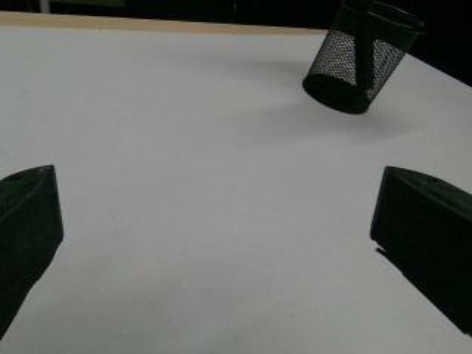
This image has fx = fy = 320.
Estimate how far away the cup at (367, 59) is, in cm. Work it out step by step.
True size ≈ 7.7 cm
Edge pixels: (325, 39), (393, 71)
Size in the image = √((393 - 325)² + (71 - 39)²) = 75 px
Depth = focal length · true size / size in the image = 320 · 7.7 / 75 = 32.9 cm
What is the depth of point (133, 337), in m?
0.140
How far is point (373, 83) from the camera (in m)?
0.338
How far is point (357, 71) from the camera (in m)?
0.331
